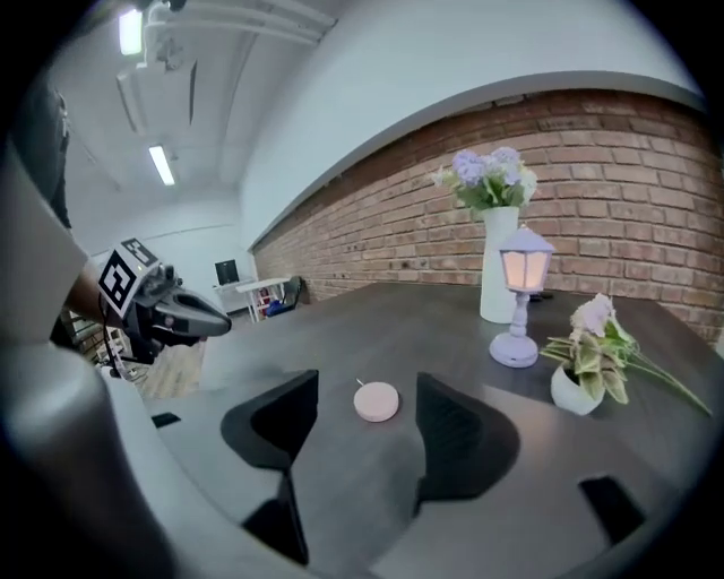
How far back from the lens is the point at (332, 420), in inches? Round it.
Roughly 6in from the viewpoint.

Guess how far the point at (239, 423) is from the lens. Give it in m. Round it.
It's about 0.04m away.

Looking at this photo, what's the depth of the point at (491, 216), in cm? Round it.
28cm, roughly.

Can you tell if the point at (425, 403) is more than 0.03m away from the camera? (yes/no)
Yes

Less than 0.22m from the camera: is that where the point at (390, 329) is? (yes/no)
No

